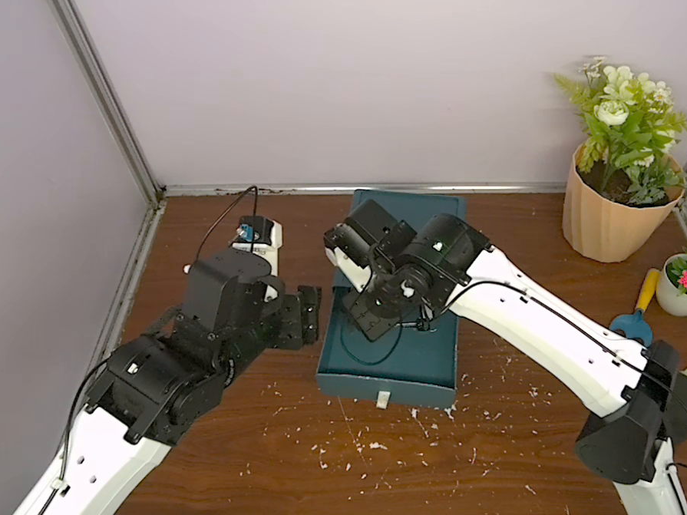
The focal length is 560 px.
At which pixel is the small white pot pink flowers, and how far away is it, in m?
(685, 288), 0.932 m
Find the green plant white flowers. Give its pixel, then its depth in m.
(632, 121), 0.914 m
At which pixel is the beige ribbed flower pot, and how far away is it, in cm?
(599, 229), 102.0 cm
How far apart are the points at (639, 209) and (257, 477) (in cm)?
76.2
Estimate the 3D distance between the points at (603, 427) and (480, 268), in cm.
17.9
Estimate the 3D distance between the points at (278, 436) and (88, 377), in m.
0.488
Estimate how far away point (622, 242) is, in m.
1.037
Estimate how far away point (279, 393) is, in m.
0.940
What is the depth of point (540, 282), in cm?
53.2
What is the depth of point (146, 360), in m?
0.455
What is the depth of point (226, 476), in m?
0.856
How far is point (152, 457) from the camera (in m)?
0.441
